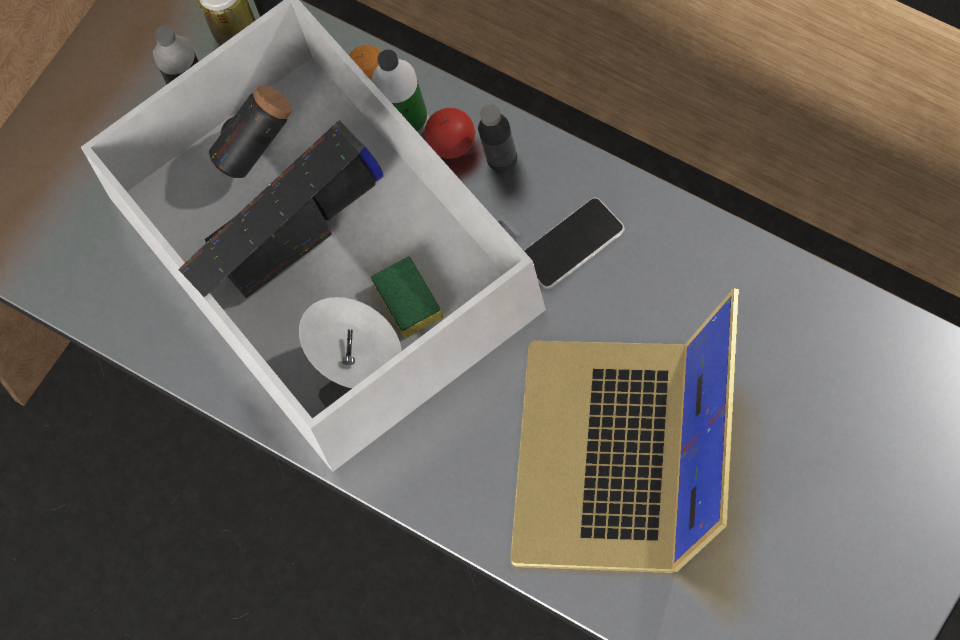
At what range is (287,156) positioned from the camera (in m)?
4.153

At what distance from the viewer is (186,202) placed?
163.12 inches

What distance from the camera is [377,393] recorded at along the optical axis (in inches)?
150.72

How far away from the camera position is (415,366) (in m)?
3.843

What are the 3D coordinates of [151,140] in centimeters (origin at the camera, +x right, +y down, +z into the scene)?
(-50.5, -27.6, 410.3)

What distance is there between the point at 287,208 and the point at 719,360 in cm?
64.2

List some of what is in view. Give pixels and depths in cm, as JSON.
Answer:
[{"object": "bolt", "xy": [348, 357], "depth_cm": 387.7}, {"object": "bottle", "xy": [497, 139], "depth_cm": 400.4}]

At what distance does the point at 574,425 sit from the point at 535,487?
0.110 metres

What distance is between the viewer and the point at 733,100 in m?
4.438

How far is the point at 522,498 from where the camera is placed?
3.857m

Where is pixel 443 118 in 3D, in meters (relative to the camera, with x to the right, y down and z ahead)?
(-0.056, -0.307, 4.065)

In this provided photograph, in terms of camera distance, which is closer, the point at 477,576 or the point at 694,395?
the point at 694,395

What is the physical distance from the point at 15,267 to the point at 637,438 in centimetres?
101.8

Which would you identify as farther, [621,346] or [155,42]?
[155,42]

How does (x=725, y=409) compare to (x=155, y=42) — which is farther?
(x=155, y=42)

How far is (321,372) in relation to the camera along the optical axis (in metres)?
3.846

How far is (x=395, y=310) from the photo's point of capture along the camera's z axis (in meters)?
3.981

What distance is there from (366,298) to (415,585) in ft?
2.235
